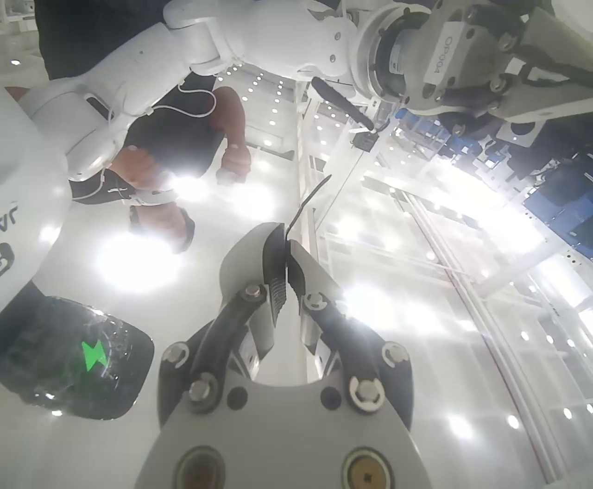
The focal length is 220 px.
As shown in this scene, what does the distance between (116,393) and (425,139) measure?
667.0 cm

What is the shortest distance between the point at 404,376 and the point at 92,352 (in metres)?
0.426

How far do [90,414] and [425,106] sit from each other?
0.554m

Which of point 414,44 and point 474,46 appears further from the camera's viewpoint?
point 414,44

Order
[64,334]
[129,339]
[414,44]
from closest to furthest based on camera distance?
1. [414,44]
2. [64,334]
3. [129,339]

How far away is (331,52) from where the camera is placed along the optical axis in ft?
0.768

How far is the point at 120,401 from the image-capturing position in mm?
332

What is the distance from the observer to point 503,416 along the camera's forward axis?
171.97 inches

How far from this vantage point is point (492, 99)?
115 mm

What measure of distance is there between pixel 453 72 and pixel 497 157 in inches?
201.15

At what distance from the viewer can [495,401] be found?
4.589 m

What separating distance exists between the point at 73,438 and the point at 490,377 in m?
7.614

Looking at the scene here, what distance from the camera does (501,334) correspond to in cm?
544.5

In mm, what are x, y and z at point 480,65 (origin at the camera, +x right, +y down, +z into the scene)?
(112, -104, 117)

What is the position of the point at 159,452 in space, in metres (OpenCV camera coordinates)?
(-0.029, 0.048, 0.047)

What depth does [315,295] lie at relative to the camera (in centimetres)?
9.3

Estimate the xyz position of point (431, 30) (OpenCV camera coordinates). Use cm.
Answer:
(9.9, -14.8, 13.9)

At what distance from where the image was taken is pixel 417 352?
5.077 metres

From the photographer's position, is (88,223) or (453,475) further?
(453,475)

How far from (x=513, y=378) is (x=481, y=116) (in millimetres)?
7857

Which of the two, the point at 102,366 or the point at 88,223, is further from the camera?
the point at 88,223

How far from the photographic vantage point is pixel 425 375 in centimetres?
472.8

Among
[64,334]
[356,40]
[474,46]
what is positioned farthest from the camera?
[64,334]
